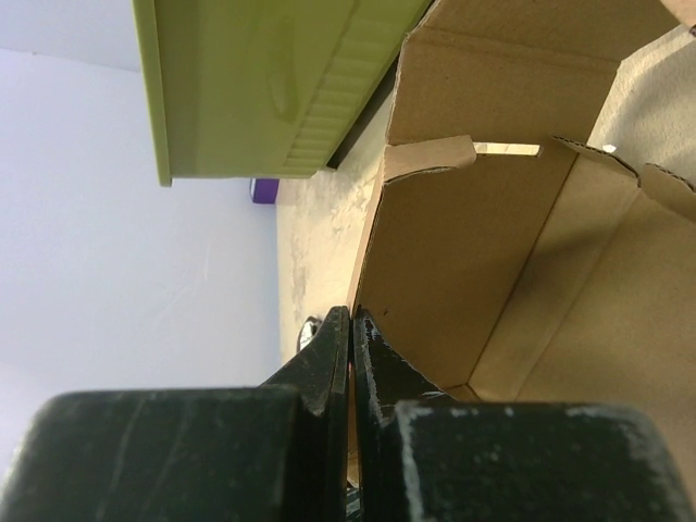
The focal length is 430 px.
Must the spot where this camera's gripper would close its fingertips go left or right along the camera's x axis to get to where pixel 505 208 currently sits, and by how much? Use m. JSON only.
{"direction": "right", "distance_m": 0.054}

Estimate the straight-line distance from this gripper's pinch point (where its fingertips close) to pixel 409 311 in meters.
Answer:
0.025

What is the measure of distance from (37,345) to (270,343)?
1.108 feet

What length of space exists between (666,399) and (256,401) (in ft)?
0.472

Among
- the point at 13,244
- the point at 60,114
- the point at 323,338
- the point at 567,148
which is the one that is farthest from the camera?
the point at 60,114

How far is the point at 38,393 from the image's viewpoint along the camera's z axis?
60.5 centimetres

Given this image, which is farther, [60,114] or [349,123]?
[60,114]

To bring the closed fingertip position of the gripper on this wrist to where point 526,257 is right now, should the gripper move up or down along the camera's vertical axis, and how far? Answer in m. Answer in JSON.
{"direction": "up", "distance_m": 0.022}

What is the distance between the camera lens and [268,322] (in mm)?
735

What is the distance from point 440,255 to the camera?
0.153 m

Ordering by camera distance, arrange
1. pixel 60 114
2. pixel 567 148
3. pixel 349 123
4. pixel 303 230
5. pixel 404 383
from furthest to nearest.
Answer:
pixel 60 114 > pixel 303 230 > pixel 349 123 > pixel 567 148 > pixel 404 383

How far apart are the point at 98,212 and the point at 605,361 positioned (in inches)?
29.04

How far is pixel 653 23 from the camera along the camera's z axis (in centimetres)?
12.0

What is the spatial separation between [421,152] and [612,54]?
2.66 inches

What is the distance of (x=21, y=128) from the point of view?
2.170 ft

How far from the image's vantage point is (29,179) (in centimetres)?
65.2

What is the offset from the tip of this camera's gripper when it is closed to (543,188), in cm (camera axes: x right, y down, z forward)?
(6.9, -4.7, 0.5)

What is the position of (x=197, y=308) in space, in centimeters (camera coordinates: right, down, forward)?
(-26.2, 6.7, 70.2)

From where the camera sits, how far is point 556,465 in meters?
0.030

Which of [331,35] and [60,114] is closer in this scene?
[331,35]

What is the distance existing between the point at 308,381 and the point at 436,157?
0.074 meters

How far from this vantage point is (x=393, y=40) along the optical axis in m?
0.261

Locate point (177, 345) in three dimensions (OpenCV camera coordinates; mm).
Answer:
(-286, 124, 680)

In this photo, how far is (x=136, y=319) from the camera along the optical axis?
0.667m

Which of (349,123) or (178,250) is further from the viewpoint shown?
(178,250)

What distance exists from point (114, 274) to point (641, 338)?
711mm

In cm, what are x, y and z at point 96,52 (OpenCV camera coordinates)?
(-42.7, -35.2, 69.3)
